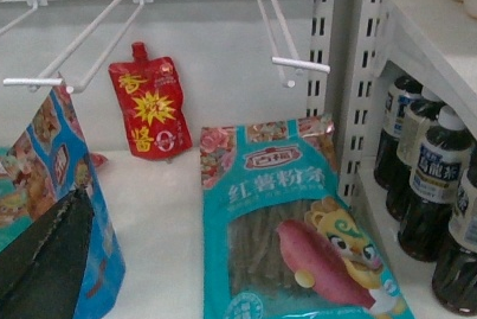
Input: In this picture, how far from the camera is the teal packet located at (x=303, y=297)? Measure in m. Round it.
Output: Depth: 0.46 metres.
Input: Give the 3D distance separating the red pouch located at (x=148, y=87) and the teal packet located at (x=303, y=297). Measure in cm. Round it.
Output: Straight line: 36 centimetres.
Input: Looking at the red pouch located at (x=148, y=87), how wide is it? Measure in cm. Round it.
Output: It's about 9 centimetres across.
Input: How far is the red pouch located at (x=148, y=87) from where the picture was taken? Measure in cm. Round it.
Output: Looks like 69 centimetres.
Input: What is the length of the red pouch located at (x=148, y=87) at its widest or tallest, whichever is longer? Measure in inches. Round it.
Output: Somewhere around 7 inches.
